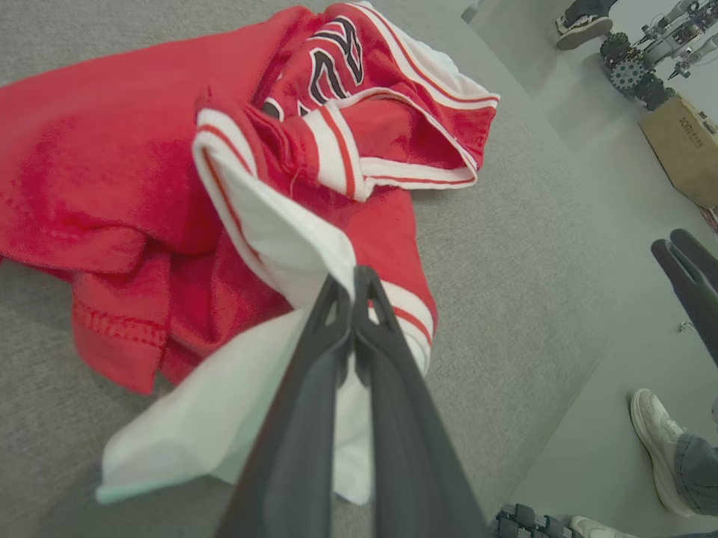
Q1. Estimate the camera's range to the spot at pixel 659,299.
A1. 128.6 centimetres.

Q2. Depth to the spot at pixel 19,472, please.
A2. 9.6 centimetres.

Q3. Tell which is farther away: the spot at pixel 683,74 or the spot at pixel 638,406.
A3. The spot at pixel 683,74.

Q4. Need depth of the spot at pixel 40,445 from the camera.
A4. 10.1 centimetres.

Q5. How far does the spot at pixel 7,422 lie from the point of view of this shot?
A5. 9.9 centimetres.

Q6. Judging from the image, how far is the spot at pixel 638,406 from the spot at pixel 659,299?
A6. 60.7 centimetres.

